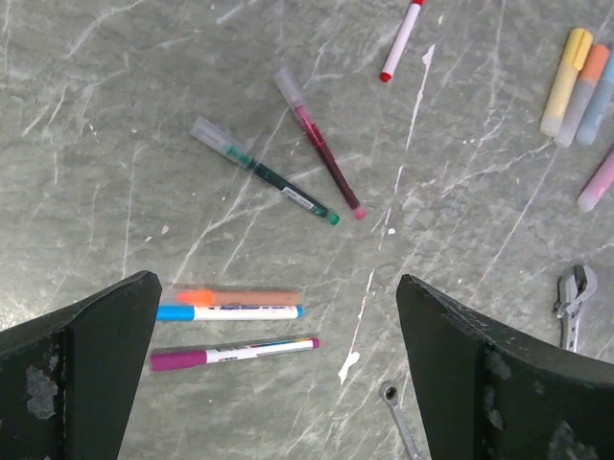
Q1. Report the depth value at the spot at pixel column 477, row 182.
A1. 43.5 cm, roughly.

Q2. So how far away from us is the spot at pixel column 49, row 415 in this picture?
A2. It's roughly 8.2 cm from the lens.

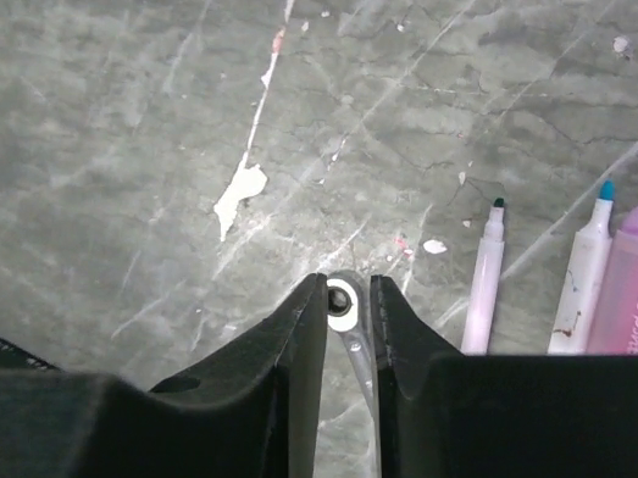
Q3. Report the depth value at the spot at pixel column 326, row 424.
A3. 23.5 cm, roughly.

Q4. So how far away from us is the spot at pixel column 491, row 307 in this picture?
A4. It's roughly 19.8 cm from the lens.

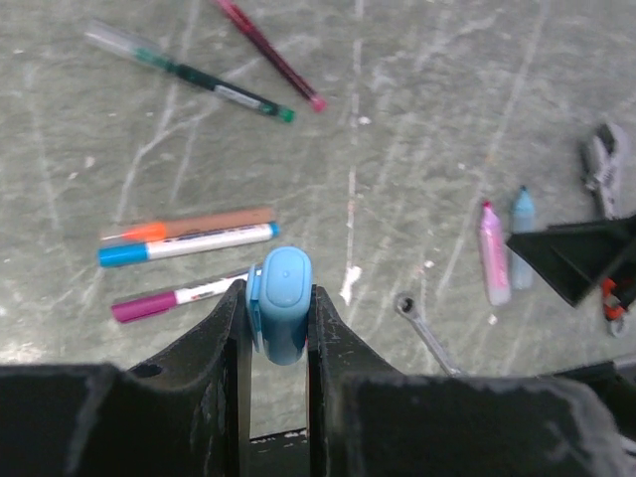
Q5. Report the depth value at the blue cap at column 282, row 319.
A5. 11.5 cm, roughly.

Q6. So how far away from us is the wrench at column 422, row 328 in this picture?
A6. It's roughly 39.8 cm from the lens.

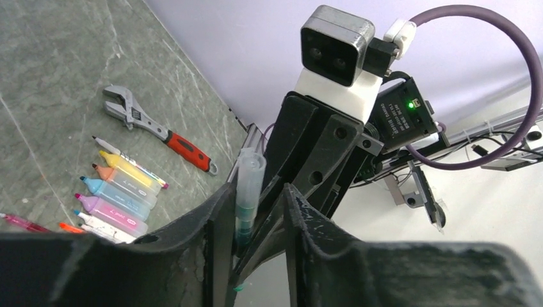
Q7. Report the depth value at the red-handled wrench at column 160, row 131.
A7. 49.4 cm, roughly.

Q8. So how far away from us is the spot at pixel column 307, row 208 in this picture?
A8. It's roughly 10.3 cm from the lens.

